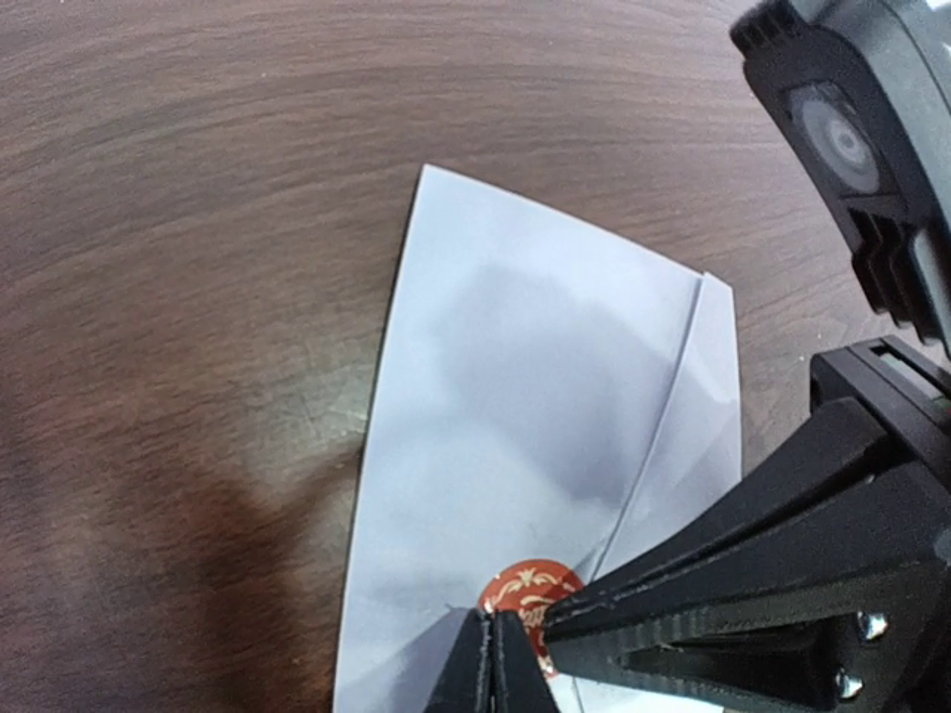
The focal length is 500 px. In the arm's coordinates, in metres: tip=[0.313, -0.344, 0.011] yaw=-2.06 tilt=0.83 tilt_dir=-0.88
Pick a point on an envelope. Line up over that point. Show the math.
Envelope: at (556, 409)
Going straight down, the gripper lands at: (482, 626)
Offset right in the image ~ 0.018 m
Offset up in the image ~ 0.050 m
Image right, in the arm's axes = (cos(yaw), sin(yaw)) = (cos(-2.06), sin(-2.06)) = (-0.470, -0.883)
Image up, in the arm's axes = (-sin(yaw), cos(yaw)) = (0.883, -0.470)
Move = offset right * image right + offset up * image up = 0.018 * (-0.470, -0.883) + 0.050 * (0.883, -0.470) = (0.036, -0.039) m
Target = tip + move = (0.313, -0.344) + (0.036, -0.039) = (0.349, -0.383) m
Distance to move = sqrt(0.036**2 + (-0.039)**2) = 0.053 m
Lined up before the move (within 0.02 m)? 0.053 >= 0.02, so no
